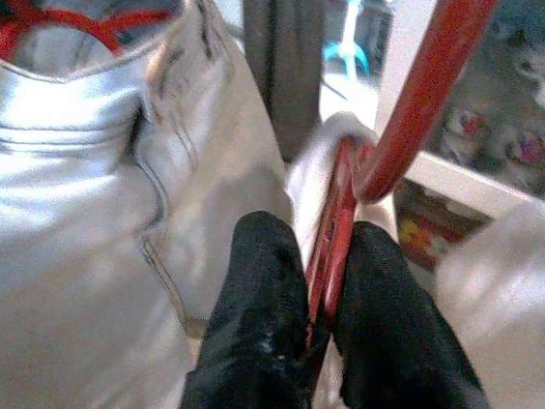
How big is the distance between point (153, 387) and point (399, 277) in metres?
0.258

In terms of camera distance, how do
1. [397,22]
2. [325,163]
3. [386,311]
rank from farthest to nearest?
[397,22] → [325,163] → [386,311]

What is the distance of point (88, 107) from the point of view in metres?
0.153

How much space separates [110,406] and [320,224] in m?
0.223

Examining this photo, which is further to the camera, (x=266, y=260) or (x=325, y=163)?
(x=325, y=163)

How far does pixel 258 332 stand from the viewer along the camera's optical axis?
0.060 meters

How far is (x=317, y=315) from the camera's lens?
77mm

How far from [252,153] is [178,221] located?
0.103 m

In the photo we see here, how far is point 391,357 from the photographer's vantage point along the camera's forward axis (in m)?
0.060

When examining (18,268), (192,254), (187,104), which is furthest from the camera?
(192,254)

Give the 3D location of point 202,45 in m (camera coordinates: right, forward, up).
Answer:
(-0.038, 0.207, 0.085)

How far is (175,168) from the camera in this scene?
0.715 ft

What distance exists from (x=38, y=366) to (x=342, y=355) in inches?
7.67

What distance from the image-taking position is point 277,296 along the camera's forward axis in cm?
6.6

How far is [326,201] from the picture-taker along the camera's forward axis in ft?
0.338

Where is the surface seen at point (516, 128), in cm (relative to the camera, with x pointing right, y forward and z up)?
(37.0, 57.3, 11.6)

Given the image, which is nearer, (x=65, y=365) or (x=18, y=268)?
(x=18, y=268)

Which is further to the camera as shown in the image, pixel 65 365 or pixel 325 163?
pixel 65 365

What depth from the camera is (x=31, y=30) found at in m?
0.174

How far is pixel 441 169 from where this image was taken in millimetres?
628

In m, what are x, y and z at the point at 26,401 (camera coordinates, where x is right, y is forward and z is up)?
(-0.124, 0.201, -0.100)

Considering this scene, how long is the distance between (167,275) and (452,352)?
23.6 centimetres

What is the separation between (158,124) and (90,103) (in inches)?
1.56
